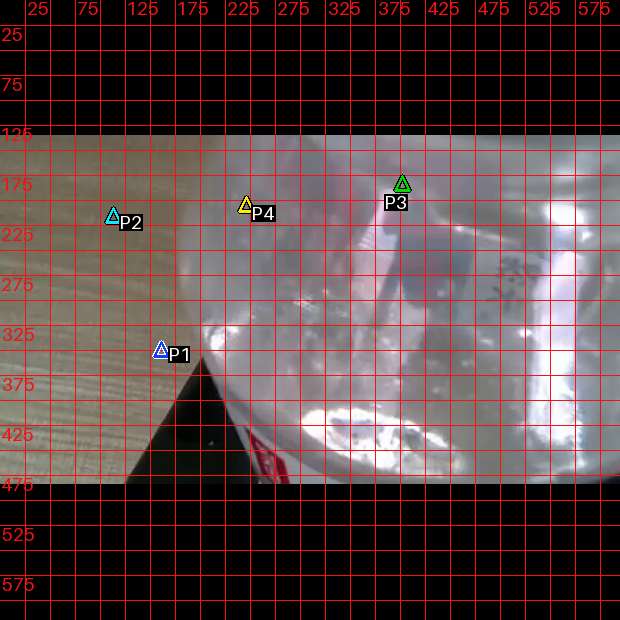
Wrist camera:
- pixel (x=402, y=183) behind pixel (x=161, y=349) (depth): 3.6 cm
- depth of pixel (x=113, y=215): 23.8 cm
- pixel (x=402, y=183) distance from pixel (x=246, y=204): 8.2 cm
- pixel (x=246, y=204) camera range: 24.0 cm
